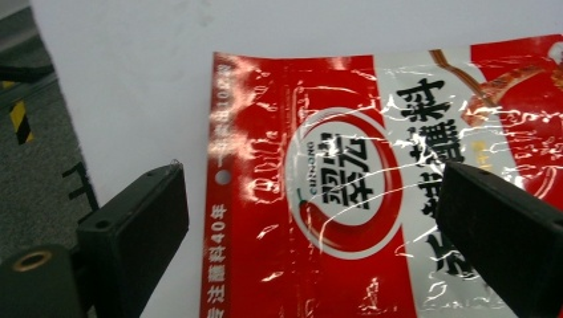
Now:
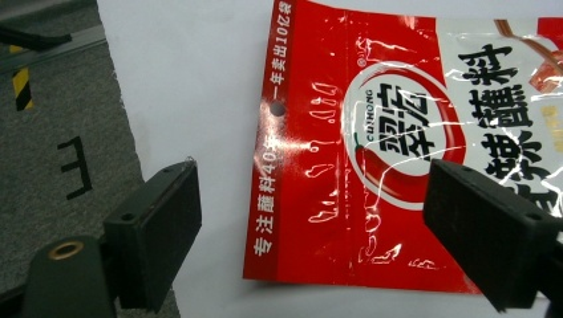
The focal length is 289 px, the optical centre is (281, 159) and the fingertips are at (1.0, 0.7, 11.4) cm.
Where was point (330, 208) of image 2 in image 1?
[277, 268]
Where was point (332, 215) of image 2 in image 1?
[279, 274]
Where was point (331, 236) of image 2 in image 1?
[278, 294]
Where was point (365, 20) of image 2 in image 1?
[305, 68]
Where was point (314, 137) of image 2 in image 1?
[258, 198]
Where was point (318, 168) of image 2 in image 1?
[264, 229]
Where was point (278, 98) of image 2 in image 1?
[223, 165]
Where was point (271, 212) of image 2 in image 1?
[222, 281]
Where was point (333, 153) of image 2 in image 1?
[278, 211]
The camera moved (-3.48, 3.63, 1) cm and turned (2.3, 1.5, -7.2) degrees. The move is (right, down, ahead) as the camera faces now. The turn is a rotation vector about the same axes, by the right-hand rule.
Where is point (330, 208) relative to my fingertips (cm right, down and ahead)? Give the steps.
Same point in image 1: (277, 268)
Lens distortion: small
Without the rotation = (277, 268) rotated by (-2.3, -1.5, 7.2) degrees = (255, 280)
Disparity in x = 255 - 330 = -75 px
Pixels from centre = 255 - 281 = -26 px
Depth = (focal length · move right - pixels from centre · move ahead) / disparity = (289 · (-3.48) - (-26) · 1) / (-75) = (-1005.72 - (-26)) / (-75) = -979.72 / (-75) = 13.1 cm
Right of the camera = (x - centre x) · depth / focal length = (330 - 281) · 13.1 / 289 = 2.2 cm
Down from the camera = (y - centre y) · depth / focal length = (208 - 159) · 13.1 / 289 = 2.2 cm
From the fingertips = (right, down, depth) - fingertips = (2.2, 2.2, 13.1) - (1.0, 0.7, 11.4) = (1.2, 1.5, 1.7) cm
Is that point where the fingertips would close? no
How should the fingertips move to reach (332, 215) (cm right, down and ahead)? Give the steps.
Same point in image 1: (279, 274)
Lens distortion: small
Without the rotation = (279, 274) rotated by (-2.3, -1.5, 7.2) degrees = (256, 286)
Disparity in x = 256 - 332 = -76 px
Pixels from centre = 256 - 281 = -25 px
Depth = (focal length · move right - pixels from centre · move ahead) / disparity = (289 · (-3.48) - (-25) · 1) / (-76) = (-1005.72 - (-25)) / (-76) = -980.72 / (-76) = 12.9 cm
Right of the camera = (x - centre x) · depth / focal length = (332 - 281) · 12.9 / 289 = 2.3 cm
Down from the camera = (y - centre y) · depth / focal length = (215 - 159) · 12.9 / 289 = 2.5 cm
From the fingertips = (right, down, depth) - fingertips = (2.3, 2.5, 12.9) - (1.0, 0.7, 11.4) = (1.3, 1.8, 1.5) cm
Is that point where the fingertips would close? no
